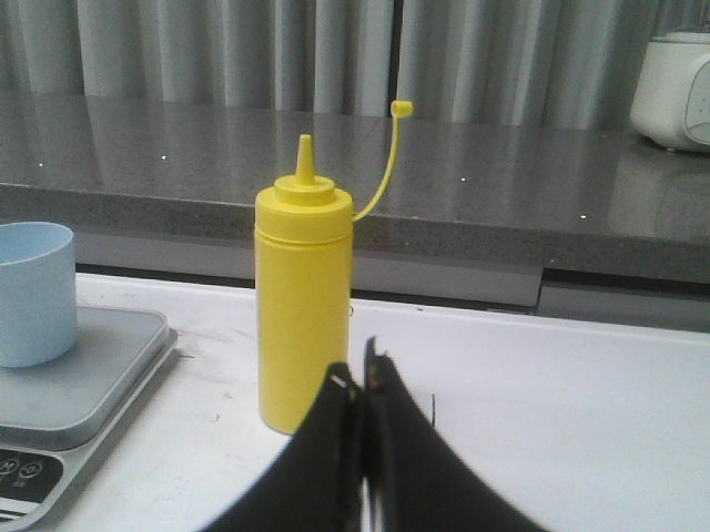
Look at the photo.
Q: At what distance from the camera does the point at <601, 446> appear?
A: ~38.8 cm
Q: Report the depth value at the white appliance at <673, 75>.
A: ~83.4 cm
Q: When you look at this picture and think about how far things are from the camera, which would you say is nearer, the point at <561, 32> or the point at <703, 90>?
A: the point at <703, 90>
Q: From this vantage point, how far off is the point at <621, 79>?
A: ~104.6 cm
Q: Please report the distance between the lens and the point at <19, 411>.
A: ~34.1 cm
Q: From the point at <19, 411>, how far is the point at <703, 90>?
A: ~92.0 cm
Q: Find the depth of the point at <305, 346>.
A: ~35.3 cm
